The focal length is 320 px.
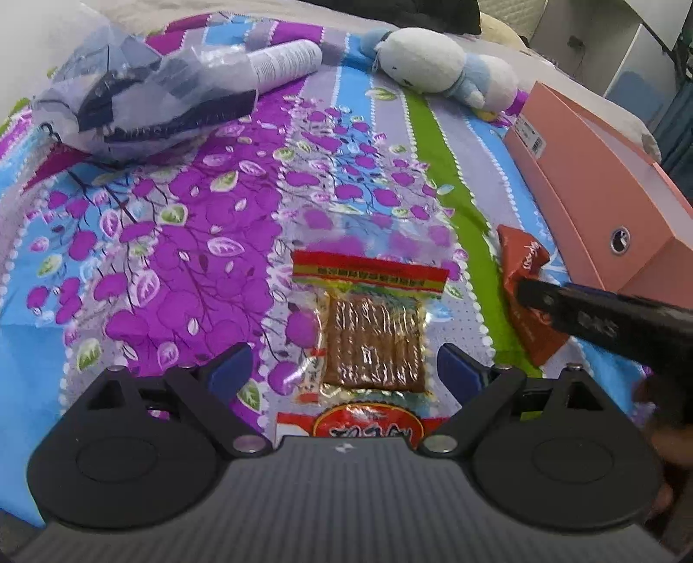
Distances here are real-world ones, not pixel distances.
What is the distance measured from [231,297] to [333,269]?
2.41 inches

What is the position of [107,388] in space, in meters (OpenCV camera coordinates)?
(-0.071, 0.035, 0.072)

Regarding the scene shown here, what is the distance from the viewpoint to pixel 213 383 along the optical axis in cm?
9.9

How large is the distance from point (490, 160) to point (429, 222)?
0.589 feet

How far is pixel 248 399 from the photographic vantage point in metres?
0.148

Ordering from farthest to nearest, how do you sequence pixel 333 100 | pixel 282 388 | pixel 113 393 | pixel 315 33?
pixel 315 33 → pixel 333 100 → pixel 282 388 → pixel 113 393

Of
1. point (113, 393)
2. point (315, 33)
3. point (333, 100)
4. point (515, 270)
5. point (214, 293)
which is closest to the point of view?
point (113, 393)

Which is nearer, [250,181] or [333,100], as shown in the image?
[250,181]

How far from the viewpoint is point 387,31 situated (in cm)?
41.4

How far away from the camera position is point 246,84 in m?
0.222

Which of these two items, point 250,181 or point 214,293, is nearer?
point 214,293

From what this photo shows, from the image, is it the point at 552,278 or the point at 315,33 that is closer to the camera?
the point at 552,278

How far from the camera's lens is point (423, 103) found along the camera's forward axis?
1.379 ft

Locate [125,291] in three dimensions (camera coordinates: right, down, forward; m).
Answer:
(-0.127, 0.012, 0.156)

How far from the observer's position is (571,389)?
3.05 inches

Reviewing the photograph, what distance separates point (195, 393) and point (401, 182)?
0.262m

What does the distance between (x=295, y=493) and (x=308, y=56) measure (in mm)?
471

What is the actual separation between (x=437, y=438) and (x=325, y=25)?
62.2 cm

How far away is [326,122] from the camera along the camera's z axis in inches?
12.98

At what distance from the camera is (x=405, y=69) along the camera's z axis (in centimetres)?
40.0

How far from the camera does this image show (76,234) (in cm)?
16.7

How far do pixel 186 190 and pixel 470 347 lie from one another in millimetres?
224

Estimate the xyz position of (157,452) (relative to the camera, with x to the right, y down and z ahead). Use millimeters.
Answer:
(-38, 36, 50)
